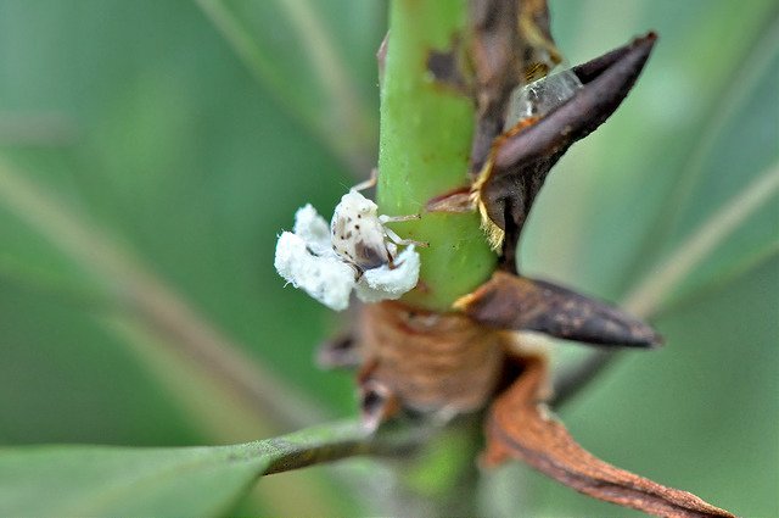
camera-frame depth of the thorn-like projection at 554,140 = 7 cm
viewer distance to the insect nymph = 8 cm
